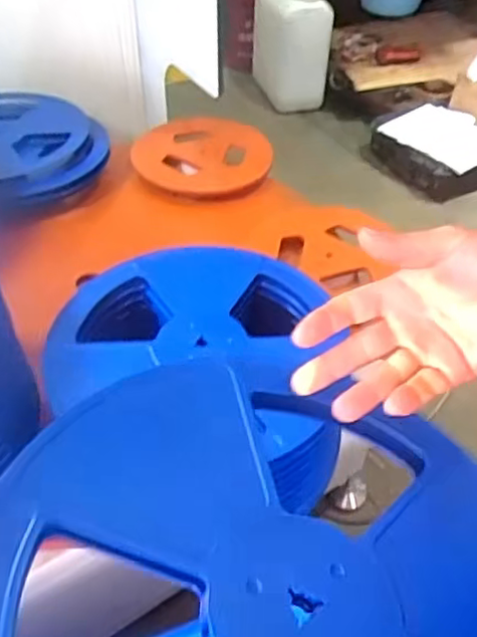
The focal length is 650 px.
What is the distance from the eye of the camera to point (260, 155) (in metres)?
1.28

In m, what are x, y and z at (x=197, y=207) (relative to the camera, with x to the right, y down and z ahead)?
(-0.075, -0.207, 1.215)

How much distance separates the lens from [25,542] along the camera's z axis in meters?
0.33

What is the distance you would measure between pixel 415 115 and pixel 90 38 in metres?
1.25

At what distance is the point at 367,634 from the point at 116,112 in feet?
4.71

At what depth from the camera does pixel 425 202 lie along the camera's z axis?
84.21 inches

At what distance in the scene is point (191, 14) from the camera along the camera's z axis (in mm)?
1270

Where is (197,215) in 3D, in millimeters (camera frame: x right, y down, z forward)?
(-75, -193, 1221)

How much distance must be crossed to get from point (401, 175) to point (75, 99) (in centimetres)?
116.5

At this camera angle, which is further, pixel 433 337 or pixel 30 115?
pixel 30 115

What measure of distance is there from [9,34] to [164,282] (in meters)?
0.89

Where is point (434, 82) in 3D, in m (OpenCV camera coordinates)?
(0.743, -0.894, 2.386)

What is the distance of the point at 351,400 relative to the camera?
37.4 centimetres

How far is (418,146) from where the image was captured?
2045mm

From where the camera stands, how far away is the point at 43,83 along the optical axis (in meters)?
1.47

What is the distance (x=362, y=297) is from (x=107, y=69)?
1268 mm

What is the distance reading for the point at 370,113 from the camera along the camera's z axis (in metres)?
2.41

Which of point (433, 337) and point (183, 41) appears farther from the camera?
point (183, 41)

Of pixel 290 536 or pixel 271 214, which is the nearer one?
pixel 290 536

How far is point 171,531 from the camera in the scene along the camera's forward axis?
0.35m

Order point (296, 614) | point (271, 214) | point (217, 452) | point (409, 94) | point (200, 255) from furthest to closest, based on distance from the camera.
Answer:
point (409, 94) > point (271, 214) > point (200, 255) > point (217, 452) > point (296, 614)

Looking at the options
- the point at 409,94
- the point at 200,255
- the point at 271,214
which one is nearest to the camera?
the point at 200,255

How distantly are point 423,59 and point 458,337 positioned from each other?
7.556 ft
